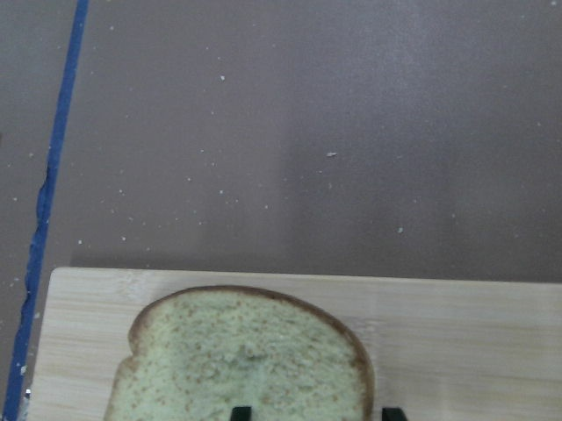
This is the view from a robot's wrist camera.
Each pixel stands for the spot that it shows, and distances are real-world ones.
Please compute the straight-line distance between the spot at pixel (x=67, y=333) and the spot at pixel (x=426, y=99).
219 mm.
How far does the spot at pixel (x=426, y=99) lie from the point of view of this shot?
205 mm.
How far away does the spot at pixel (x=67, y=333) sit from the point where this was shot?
208 mm.
